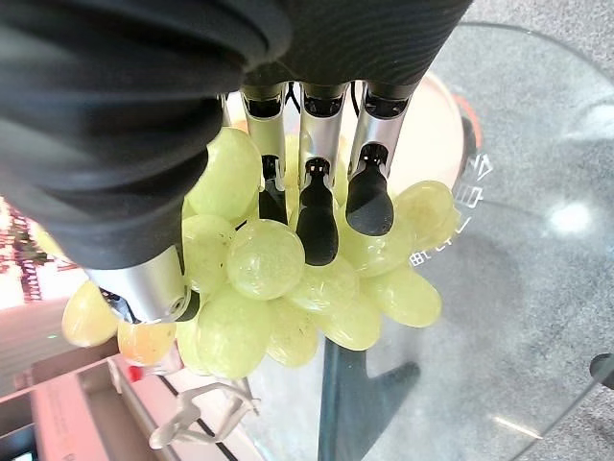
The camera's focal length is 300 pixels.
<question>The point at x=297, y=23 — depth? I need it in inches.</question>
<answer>2.2 in.</answer>
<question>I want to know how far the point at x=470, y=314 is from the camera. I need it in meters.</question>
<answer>0.709 m.</answer>
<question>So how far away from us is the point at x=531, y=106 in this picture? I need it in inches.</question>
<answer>22.5 in.</answer>
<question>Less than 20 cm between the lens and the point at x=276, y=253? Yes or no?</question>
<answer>Yes.</answer>
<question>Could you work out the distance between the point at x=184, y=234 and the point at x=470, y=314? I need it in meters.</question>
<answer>0.777 m.</answer>
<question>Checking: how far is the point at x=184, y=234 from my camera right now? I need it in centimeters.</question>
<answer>9.9 cm.</answer>
